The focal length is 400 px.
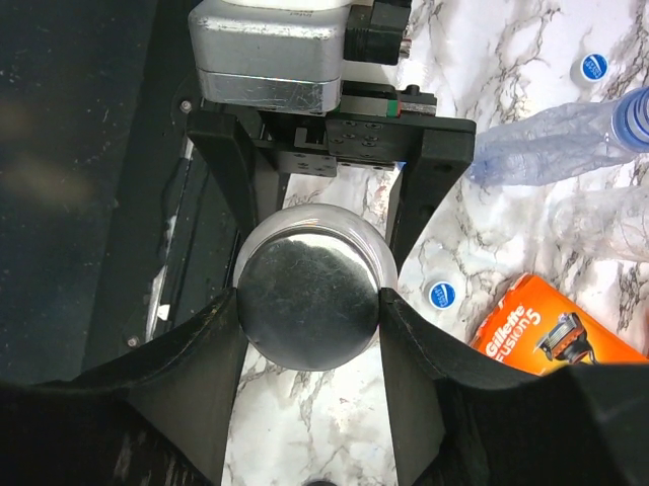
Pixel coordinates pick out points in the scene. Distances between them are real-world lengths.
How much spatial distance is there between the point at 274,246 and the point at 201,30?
0.228 ft

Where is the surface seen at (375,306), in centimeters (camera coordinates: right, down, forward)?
(1.7, 2.2, 14.2)

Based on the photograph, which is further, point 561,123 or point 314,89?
point 561,123

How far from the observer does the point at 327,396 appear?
1.355 feet

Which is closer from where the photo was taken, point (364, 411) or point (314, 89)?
point (314, 89)

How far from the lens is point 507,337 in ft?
1.29

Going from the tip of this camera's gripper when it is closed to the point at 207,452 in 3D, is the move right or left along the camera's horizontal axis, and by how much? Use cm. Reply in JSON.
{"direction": "left", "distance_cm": 2.4}

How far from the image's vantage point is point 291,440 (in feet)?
1.36

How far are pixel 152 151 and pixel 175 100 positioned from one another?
5.5cm

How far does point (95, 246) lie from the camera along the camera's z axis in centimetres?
39.4

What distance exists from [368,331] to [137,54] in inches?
15.00

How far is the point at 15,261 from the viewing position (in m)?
0.39

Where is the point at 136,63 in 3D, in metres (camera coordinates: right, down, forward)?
(-0.186, -0.178, 0.384)

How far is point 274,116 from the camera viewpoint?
196 mm

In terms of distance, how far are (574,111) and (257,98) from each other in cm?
22.7

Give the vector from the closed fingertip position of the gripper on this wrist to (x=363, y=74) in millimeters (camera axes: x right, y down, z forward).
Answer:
(22, -95, 27)

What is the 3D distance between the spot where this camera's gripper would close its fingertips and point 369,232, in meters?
0.04

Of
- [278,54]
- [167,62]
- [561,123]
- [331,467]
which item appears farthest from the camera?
[331,467]

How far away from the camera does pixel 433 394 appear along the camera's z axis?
7.1cm

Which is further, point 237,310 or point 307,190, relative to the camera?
point 307,190

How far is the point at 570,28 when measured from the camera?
15.67 inches

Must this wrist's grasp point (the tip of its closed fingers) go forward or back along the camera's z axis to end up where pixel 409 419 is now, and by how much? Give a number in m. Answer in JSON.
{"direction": "back", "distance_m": 0.056}

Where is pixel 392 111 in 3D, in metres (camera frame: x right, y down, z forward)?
(0.026, -0.053, 0.158)

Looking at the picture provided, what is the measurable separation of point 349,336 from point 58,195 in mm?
378

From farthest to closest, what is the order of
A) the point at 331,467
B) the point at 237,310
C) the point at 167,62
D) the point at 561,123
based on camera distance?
the point at 331,467 > the point at 167,62 > the point at 561,123 > the point at 237,310

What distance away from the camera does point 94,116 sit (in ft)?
1.27
